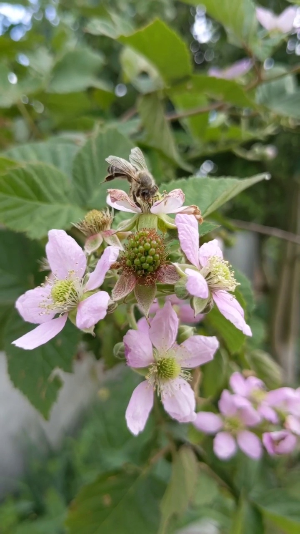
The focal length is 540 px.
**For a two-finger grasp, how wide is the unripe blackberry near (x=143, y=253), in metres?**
0.011

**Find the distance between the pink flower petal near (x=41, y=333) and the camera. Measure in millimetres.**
129

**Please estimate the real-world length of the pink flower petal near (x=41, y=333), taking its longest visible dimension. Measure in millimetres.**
14

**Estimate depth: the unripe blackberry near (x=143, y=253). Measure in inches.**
4.8

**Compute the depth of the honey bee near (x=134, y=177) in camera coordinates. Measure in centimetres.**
12.6

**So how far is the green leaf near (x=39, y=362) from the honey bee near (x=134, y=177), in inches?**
3.0

